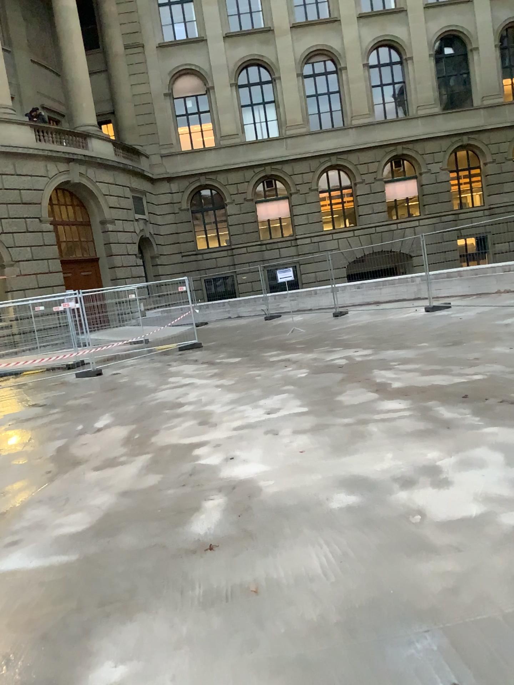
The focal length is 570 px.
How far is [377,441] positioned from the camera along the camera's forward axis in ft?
15.3

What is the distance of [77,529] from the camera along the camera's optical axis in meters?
3.75

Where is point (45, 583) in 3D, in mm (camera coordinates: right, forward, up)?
(-1138, 3074, -1344)

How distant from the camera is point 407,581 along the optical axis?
256cm

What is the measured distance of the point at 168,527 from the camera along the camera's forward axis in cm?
359

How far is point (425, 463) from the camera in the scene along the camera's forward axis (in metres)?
3.98

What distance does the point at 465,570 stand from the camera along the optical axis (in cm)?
258

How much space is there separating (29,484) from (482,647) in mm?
3964

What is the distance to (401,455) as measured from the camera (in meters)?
4.23

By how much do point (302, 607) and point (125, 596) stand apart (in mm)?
913

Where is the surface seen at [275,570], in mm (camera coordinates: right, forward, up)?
(100, 2842, -1176)

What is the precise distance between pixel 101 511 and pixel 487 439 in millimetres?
2874

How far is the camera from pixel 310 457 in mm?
4551

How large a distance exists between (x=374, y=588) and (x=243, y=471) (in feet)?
6.65

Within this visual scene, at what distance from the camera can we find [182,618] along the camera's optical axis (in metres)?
2.55

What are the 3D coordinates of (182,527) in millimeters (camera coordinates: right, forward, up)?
(-462, 3561, -1205)
